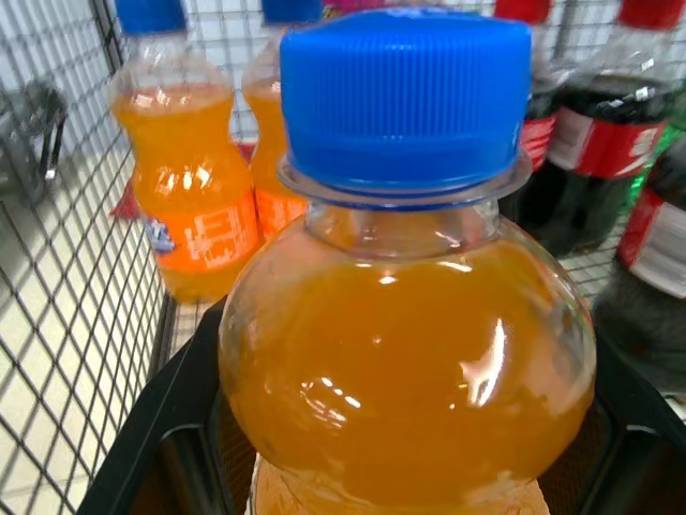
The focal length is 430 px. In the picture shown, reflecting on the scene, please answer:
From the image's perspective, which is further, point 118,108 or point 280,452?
point 118,108

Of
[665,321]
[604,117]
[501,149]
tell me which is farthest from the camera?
[604,117]

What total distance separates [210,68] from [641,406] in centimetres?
22.7

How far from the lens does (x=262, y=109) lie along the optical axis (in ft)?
0.700

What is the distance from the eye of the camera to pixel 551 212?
0.268 m

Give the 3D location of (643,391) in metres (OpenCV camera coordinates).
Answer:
(0.045, 0.020, 0.064)

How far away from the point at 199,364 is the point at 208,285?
19.0 cm

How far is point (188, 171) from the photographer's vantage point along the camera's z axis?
0.715 ft

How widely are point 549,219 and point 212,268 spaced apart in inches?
8.26

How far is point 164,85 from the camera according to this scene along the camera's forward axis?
0.663ft

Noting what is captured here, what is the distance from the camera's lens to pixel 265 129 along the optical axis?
22.0 centimetres

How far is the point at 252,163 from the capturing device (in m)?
0.236

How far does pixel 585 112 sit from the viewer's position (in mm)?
233

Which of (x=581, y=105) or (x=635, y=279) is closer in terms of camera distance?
(x=635, y=279)

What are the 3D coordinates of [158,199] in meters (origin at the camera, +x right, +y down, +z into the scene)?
(-0.096, -0.031, 0.220)

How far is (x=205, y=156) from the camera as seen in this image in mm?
220

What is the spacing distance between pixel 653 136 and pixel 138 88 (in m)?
0.270

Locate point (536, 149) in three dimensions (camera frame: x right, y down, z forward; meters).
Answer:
(0.109, -0.062, 0.241)

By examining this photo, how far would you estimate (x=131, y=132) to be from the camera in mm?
208

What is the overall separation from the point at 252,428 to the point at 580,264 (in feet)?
0.961

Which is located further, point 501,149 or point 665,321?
point 665,321

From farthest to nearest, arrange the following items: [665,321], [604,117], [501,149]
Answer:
[604,117] > [665,321] > [501,149]

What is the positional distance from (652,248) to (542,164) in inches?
3.85
